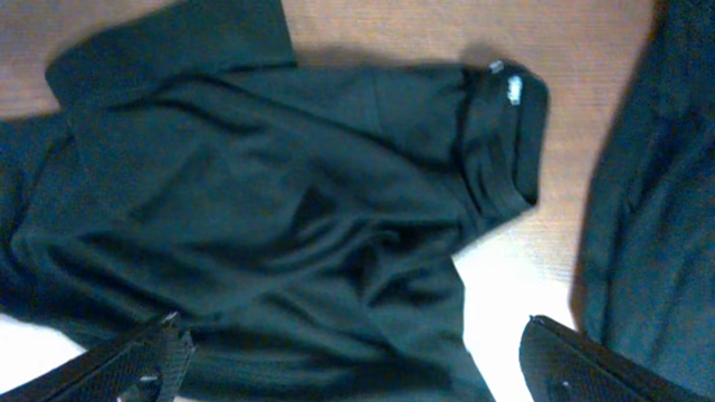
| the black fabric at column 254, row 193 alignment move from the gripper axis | Left 8.9 centimeters; down 5.6 centimeters. |
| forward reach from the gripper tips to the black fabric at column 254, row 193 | 21.9 centimeters. |
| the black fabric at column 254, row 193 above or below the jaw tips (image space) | Above. |
